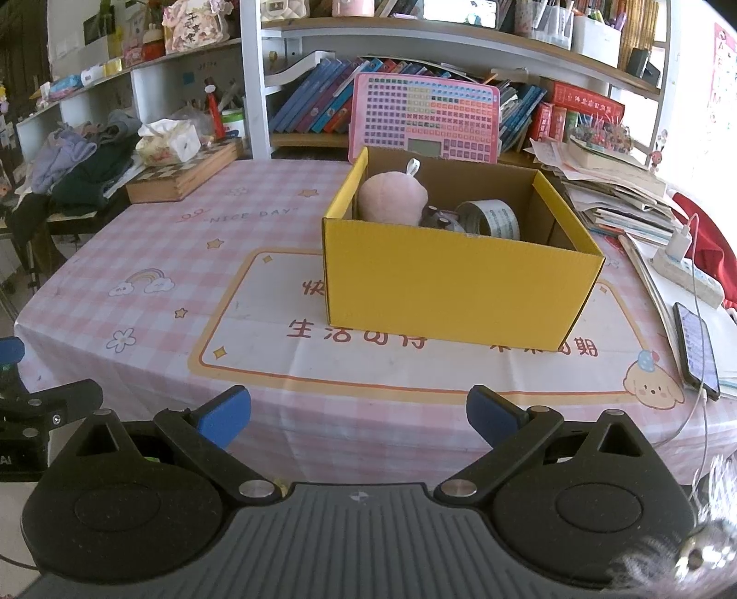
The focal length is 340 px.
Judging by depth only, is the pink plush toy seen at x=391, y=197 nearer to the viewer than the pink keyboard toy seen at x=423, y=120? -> yes
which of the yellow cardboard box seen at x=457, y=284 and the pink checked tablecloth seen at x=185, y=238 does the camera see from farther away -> My answer is the pink checked tablecloth.
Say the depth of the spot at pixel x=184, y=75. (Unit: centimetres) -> The spot at pixel x=184, y=75 sits about 85.1 centimetres away.
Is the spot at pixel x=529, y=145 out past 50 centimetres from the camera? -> yes
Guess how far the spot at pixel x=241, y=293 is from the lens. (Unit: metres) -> Close to 0.377 metres.
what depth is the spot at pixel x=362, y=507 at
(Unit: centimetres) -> I'd estimate 5.1 centimetres.
